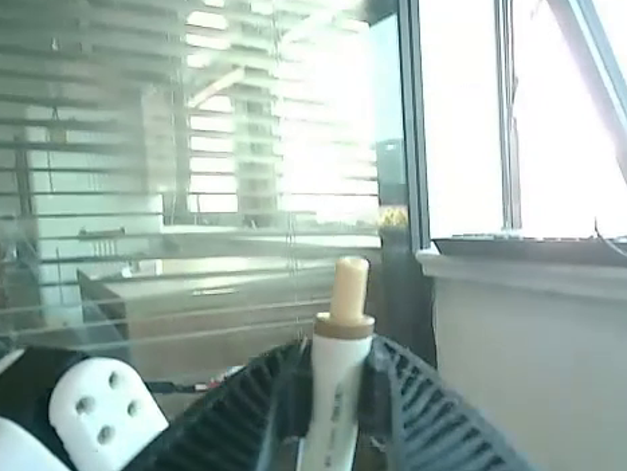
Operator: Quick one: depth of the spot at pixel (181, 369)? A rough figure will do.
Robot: 761 mm
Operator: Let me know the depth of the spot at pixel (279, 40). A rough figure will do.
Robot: 841 mm
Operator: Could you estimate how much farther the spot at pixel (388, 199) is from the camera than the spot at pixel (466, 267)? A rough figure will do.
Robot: 159 mm
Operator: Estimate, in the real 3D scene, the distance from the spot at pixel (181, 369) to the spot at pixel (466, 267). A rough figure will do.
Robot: 373 mm
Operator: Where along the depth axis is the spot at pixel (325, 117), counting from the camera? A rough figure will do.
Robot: 868 mm
